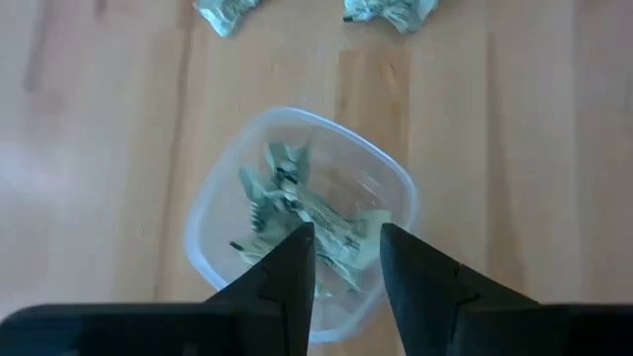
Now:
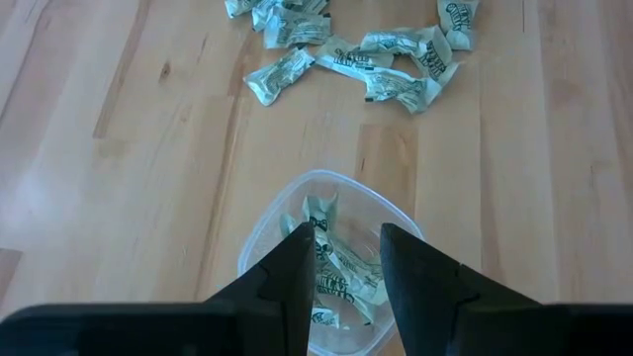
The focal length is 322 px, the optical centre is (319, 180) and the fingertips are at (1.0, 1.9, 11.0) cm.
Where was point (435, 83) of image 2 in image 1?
out of view
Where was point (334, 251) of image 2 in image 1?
[306, 208]
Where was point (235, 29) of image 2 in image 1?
out of view
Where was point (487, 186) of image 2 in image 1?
[494, 120]
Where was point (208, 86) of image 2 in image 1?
[154, 16]
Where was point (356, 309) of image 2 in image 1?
[337, 274]
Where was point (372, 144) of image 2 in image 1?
[354, 77]
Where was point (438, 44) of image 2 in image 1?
out of view
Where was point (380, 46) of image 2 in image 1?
out of view
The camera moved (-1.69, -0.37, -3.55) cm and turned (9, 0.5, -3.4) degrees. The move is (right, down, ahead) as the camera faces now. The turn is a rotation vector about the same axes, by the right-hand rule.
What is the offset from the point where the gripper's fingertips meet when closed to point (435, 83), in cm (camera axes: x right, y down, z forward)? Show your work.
Match in image 1: out of view, so can't triangulate
Depth ≈ 23.0 cm
Right of the camera = (x - centre x) · depth / focal length = (435 - 319) · 23.0 / 322 = 8.3 cm
Down from the camera = (y - centre y) · depth / focal length = (83 - 180) · 23.0 / 322 = -6.9 cm
From the fingertips = (right, down, depth) - fingertips = (8.3, -6.9, 23.0) - (1.0, 1.9, 11.0) = (7.3, -8.8, 12.0) cm
Would the fingertips close on that exact spot? no
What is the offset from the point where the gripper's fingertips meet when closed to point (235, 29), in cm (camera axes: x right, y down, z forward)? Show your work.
Match in image 1: out of view, so can't triangulate
Depth ≈ 27.9 cm
Right of the camera ≈ -7.3 cm
Down from the camera ≈ -13.3 cm
From the fingertips = (right, down, depth) - fingertips = (-7.3, -13.3, 27.9) - (1.0, 1.9, 11.0) = (-8.3, -15.2, 16.9) cm
Would the fingertips close on that exact spot? no
